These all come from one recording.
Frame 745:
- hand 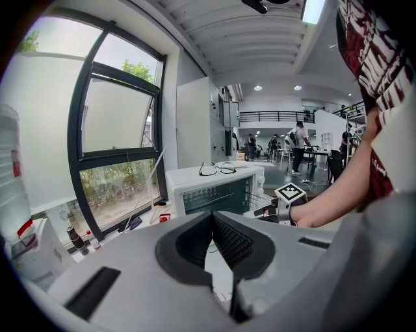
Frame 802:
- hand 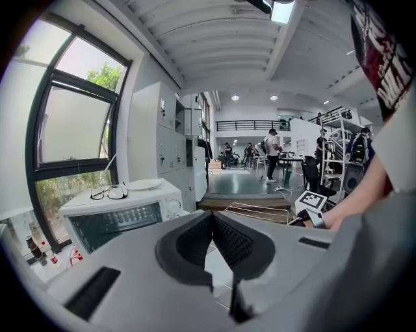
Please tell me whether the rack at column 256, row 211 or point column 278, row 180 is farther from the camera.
point column 278, row 180
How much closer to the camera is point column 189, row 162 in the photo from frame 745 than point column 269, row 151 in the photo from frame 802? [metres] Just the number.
1.53
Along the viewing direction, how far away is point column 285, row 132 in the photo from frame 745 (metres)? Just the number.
4.72
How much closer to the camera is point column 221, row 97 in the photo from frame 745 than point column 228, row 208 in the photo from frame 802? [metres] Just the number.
0.39
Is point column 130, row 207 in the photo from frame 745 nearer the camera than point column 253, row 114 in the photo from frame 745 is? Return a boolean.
True
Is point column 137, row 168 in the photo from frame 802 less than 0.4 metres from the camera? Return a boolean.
False
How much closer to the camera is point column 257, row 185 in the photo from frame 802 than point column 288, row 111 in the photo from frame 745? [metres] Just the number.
1.73
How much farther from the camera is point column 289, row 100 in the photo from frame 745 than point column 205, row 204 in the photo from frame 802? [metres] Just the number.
2.30
